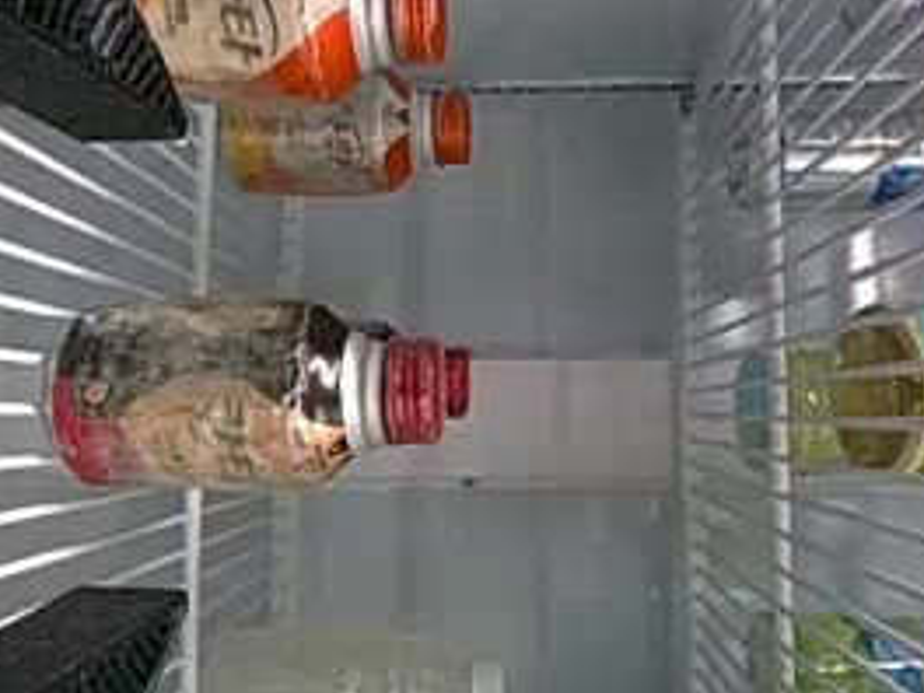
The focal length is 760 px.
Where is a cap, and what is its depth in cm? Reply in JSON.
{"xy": [414, 12], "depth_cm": 26.2}
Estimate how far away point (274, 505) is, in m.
0.528
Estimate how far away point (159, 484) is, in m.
0.265
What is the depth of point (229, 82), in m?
0.265
